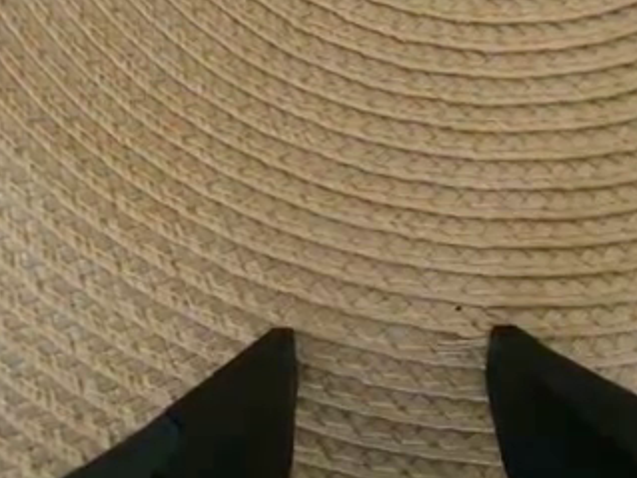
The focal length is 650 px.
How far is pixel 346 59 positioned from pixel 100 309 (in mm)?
59

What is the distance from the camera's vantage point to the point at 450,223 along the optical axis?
0.11 m

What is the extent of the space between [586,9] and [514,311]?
0.05m

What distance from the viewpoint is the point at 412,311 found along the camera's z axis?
0.346 feet

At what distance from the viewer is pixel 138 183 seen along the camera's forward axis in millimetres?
112

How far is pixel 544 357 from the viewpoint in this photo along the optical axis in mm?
90

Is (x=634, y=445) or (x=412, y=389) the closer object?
(x=634, y=445)

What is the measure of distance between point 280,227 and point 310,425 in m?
0.03

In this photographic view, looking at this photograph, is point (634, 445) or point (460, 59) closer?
point (634, 445)

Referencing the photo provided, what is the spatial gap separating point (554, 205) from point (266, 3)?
6.0 centimetres

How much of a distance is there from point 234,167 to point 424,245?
0.113ft

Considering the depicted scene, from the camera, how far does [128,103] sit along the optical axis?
0.374ft

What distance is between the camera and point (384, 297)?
4.18 inches

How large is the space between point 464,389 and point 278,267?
36 mm

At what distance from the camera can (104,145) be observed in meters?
0.11

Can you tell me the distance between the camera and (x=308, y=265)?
0.353ft

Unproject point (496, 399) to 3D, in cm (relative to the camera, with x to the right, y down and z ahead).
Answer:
(2.8, 2.5, 10.0)

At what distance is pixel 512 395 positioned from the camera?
93 mm

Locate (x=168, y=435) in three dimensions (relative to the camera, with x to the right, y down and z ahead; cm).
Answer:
(-1.6, 2.1, 6.9)

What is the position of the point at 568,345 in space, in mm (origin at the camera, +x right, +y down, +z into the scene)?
(40, 17, 103)
